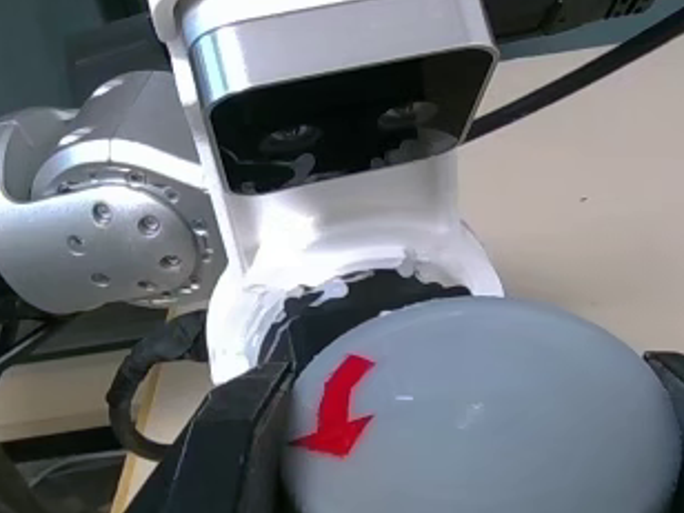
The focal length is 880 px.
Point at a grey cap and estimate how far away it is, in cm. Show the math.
Location: (485, 449)
Endpoints: (292, 438), (673, 484)
Span in pixels = √((673 - 292)² + (484 - 438)²) = 384 px
True span ≈ 4.7 cm
Distance from the camera = focal length × true span / span in pixels = 880 × 4.7 / 384 = 10.8 cm
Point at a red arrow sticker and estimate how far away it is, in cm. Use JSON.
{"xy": [336, 431], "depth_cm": 10.8}
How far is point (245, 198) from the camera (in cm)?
17.4
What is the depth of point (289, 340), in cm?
17.7
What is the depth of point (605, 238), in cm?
46.6
